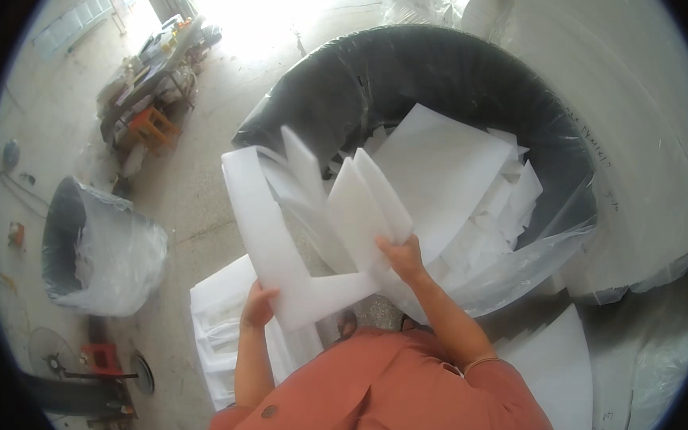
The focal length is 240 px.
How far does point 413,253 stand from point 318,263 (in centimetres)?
111.6

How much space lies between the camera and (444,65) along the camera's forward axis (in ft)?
2.69

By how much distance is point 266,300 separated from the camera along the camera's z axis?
47.6cm

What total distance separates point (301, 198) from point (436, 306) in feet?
1.37

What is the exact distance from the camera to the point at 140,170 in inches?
82.16

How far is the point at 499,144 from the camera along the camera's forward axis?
786 millimetres

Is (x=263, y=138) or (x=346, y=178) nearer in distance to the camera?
(x=346, y=178)

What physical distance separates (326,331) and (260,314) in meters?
0.98

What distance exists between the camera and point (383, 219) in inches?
18.16

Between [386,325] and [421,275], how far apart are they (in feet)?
3.35

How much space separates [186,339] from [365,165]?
178.3 centimetres

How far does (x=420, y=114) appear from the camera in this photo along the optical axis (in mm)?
966

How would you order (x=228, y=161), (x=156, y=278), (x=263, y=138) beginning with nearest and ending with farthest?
(x=228, y=161)
(x=263, y=138)
(x=156, y=278)

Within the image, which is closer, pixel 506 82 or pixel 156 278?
pixel 506 82

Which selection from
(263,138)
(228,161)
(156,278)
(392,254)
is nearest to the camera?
(392,254)

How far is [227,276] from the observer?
47.12 inches

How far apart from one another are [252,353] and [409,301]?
0.43 metres

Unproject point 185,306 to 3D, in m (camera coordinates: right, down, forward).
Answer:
(-1.211, 0.706, 1.470)

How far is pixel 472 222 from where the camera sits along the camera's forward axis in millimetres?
784

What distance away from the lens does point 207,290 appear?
3.621 ft

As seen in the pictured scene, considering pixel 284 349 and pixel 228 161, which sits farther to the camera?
pixel 284 349

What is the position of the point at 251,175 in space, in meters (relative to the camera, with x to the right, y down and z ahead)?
(-0.243, -0.103, 0.601)

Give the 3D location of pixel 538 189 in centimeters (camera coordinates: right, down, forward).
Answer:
(73.9, -9.2, 70.6)
